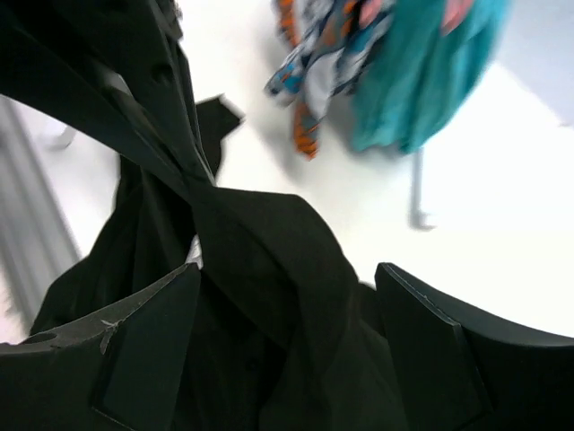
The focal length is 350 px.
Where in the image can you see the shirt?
[269, 260]

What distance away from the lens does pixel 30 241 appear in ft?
1.488

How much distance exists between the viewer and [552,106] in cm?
52.7

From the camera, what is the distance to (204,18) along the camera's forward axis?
1.968 ft

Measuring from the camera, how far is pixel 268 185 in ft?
1.557

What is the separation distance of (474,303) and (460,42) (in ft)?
0.945

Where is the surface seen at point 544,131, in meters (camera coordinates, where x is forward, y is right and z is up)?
(0.510, 0.371, 0.126)

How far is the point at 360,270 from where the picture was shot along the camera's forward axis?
1.413 feet

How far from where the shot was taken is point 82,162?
1.595 ft

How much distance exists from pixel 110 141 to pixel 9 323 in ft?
1.278

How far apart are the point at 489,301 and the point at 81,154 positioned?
56.9cm

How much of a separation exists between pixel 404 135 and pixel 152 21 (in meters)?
0.338

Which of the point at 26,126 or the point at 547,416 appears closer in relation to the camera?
the point at 547,416

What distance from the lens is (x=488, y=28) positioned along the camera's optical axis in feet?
0.988

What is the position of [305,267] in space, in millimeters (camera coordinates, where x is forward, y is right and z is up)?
(183, 7, -25)

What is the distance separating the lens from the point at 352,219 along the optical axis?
1.501ft

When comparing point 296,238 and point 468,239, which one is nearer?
point 296,238

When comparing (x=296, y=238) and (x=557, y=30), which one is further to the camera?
(x=557, y=30)
